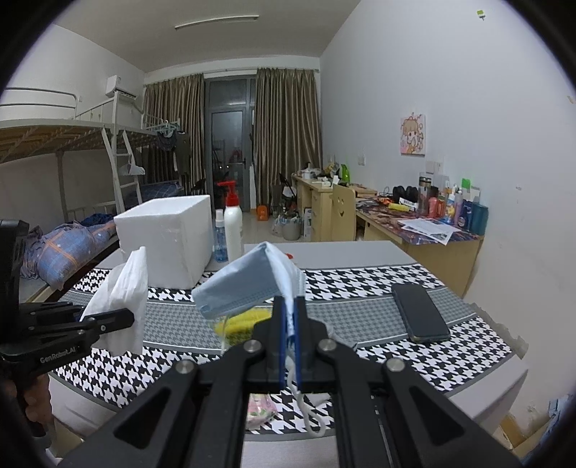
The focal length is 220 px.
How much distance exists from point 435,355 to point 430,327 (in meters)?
0.054

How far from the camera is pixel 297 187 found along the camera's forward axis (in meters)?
3.272

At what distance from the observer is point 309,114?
3439 millimetres

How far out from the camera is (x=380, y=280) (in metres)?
0.453

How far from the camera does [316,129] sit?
3543 millimetres

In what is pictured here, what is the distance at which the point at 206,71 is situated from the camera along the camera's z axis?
288.6 centimetres

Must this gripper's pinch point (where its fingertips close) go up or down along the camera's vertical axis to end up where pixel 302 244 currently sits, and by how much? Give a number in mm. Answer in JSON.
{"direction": "up", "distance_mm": 37}

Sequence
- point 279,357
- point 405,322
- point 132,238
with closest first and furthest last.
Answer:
point 279,357 < point 405,322 < point 132,238

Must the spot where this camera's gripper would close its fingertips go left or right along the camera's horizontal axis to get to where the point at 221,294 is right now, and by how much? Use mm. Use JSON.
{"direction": "left", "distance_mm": 60}

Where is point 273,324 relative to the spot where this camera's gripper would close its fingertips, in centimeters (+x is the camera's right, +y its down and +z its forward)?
(-0.8, -0.2, -3.7)

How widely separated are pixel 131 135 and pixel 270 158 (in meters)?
2.357

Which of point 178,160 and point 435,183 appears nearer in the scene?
point 435,183

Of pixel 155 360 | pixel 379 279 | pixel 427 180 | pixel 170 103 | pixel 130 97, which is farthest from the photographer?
pixel 170 103

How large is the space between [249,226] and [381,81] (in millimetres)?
2638

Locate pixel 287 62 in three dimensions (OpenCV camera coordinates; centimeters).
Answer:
(-1.7, -334.1, 301.8)

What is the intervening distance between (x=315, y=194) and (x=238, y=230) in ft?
5.681

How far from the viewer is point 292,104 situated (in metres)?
3.340

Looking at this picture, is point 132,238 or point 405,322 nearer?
point 405,322

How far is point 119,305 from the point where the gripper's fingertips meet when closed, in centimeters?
16.2

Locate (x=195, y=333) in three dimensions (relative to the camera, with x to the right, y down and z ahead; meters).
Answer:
(-0.144, 0.137, 0.303)

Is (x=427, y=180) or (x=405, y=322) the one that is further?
(x=427, y=180)

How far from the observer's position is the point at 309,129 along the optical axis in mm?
3540

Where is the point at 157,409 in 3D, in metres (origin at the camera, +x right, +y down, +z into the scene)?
(-0.042, 0.053, 0.047)

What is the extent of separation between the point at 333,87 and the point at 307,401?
3.636 meters

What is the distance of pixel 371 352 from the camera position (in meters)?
0.270

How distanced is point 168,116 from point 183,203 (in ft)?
13.089

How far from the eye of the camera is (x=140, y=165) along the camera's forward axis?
129.03 inches
